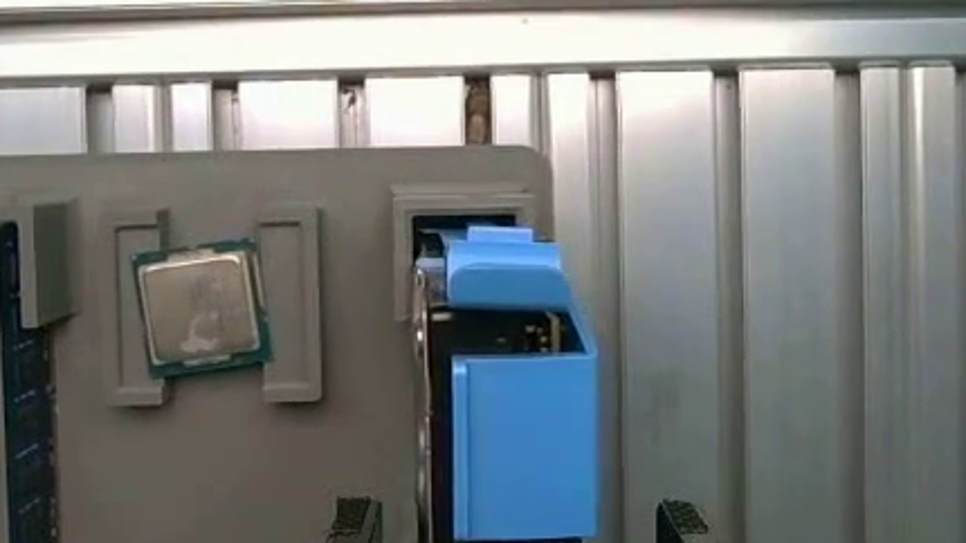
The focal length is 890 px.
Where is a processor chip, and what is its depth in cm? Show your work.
Position in the image: (203, 313)
Edges: (193, 248), (211, 368)
Span in pixels = sqrt((211 - 193)^2 + (368 - 248)^2) = 121 px
Physical span: about 3.6 cm
Depth = focal length * physical span / span in pixels = 890 * 3.6 / 121 = 26.5 cm
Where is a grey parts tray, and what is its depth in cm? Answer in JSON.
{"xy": [198, 483], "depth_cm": 27.4}
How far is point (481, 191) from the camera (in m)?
0.263
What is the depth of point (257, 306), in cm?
26.2
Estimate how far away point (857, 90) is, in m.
0.287
